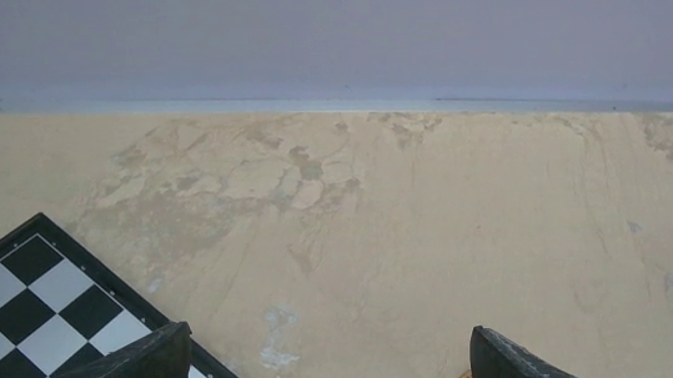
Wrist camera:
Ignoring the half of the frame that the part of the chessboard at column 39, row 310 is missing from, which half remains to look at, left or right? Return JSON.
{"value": "left"}
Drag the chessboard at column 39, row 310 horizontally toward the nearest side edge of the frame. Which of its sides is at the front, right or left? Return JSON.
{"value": "left"}
